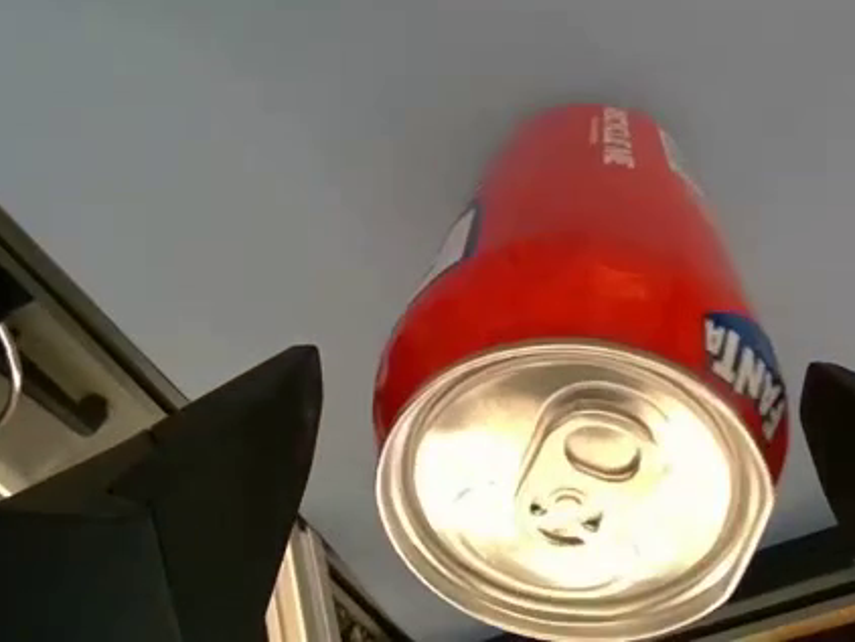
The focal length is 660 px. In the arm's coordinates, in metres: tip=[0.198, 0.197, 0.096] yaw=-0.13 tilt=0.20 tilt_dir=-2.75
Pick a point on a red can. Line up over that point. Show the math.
Red can: pixel (580, 406)
Where the gripper would land: (570, 393)
Gap right in the picture: about 0.002 m
Gap up in the picture: about 0.008 m
Picture right, in the arm's axes = (cos(yaw), sin(yaw)) = (cos(-0.13), sin(-0.13)) = (0.992, -0.130)
Picture up, in the arm's axes = (-sin(yaw), cos(yaw)) = (0.130, 0.992)
Move = gap right * picture right + gap up * picture up = 0.002 * (0.992, -0.130) + 0.008 * (0.130, 0.992) = (0.003, 0.008) m
Goal = tip + move = (0.198, 0.197) + (0.003, 0.008) = (0.201, 0.205) m
Length of the move = sqrt(0.003^2 + 0.008^2) = 0.009 m
Lined up before moving (within 0.02 m)? 0.009 < 0.02, so yes
